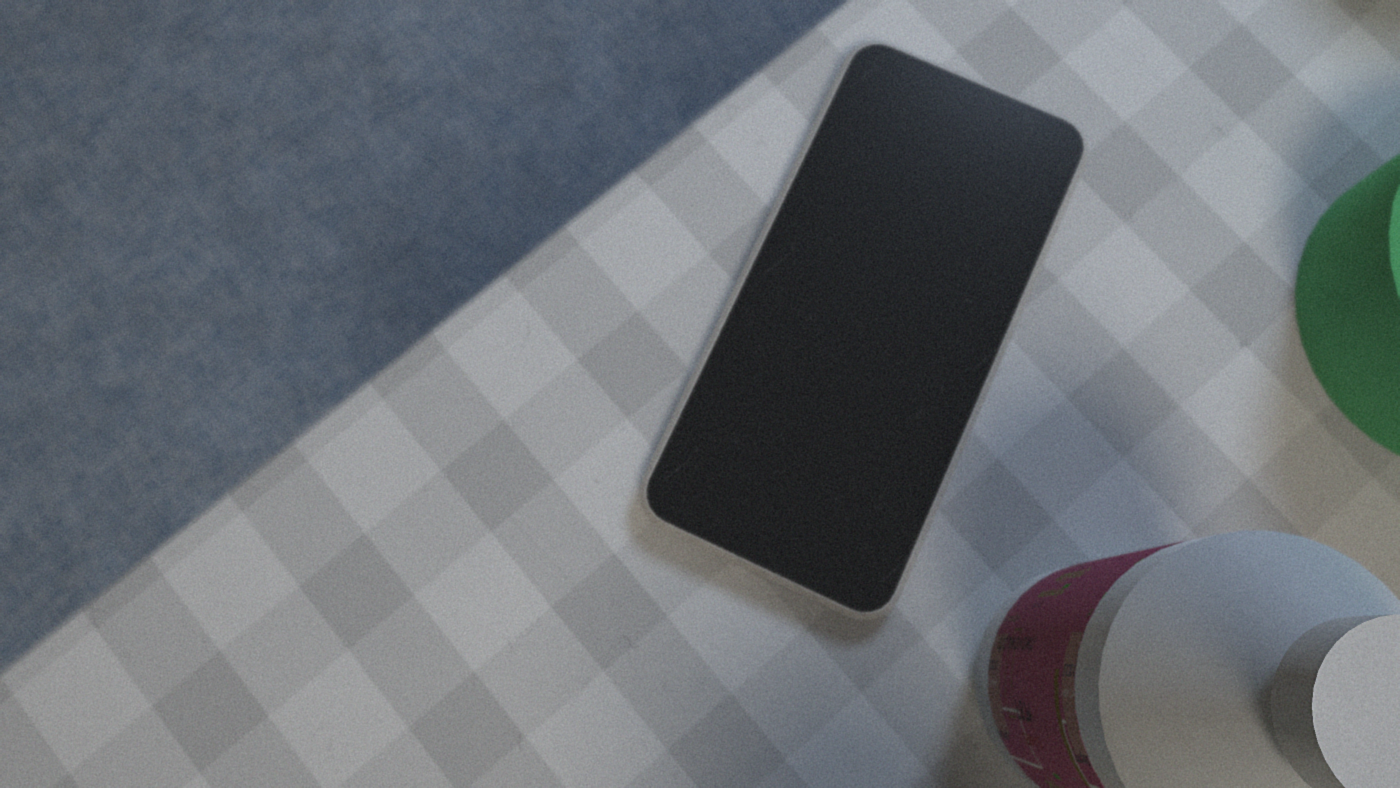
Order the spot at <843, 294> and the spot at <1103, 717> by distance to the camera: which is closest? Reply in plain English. Looking at the spot at <843, 294> and the spot at <1103, 717>, what sits nearer the lens is the spot at <1103, 717>.
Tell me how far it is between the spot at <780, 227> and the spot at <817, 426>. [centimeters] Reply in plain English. The estimated distance from the spot at <817, 426> to the spot at <780, 227> is 5.8 cm.
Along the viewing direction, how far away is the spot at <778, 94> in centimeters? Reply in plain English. Relative to the camera, the spot at <778, 94> sits at a depth of 35.3 cm.
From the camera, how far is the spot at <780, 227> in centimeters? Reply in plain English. The spot at <780, 227> lies at roughly 33.5 cm from the camera.
